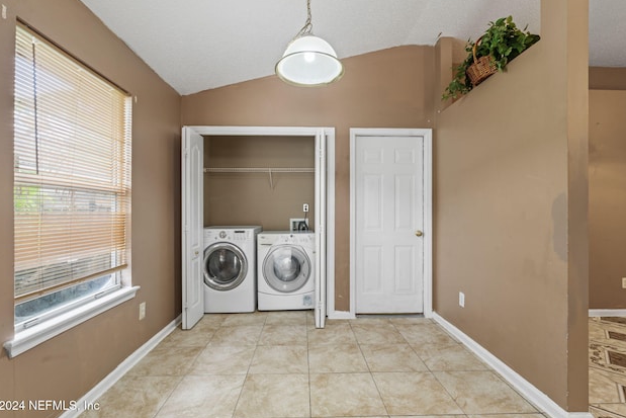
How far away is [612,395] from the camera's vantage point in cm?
170

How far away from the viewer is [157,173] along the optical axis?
95.8 inches

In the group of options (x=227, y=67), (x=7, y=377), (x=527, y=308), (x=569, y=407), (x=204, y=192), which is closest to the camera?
(x=7, y=377)

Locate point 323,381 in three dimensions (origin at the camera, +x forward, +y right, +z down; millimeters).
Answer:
(1880, 68, 1171)

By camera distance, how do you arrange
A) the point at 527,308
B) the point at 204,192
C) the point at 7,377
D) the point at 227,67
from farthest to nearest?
the point at 204,192
the point at 227,67
the point at 527,308
the point at 7,377

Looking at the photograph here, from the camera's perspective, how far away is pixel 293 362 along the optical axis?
211 centimetres

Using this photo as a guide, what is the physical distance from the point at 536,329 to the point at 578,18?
1714 mm

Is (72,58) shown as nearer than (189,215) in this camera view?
Yes

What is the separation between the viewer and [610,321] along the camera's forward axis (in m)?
2.81

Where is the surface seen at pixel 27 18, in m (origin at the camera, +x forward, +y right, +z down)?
(1.29, -1.34, -0.89)

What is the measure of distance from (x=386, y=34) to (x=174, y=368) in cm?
345

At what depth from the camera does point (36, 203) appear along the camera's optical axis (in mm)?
1354

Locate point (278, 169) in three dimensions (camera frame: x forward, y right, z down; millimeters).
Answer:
(3501, -438, -501)

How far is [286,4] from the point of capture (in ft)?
6.55

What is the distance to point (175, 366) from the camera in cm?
204

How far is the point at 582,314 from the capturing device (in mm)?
1443

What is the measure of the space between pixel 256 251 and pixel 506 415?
8.00 ft

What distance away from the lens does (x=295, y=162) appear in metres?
3.60

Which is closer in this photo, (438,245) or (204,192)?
(438,245)

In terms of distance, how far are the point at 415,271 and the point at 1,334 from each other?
311 cm

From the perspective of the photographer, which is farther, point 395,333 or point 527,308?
point 395,333

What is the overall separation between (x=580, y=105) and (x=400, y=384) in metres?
1.93

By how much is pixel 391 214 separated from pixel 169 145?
239 cm
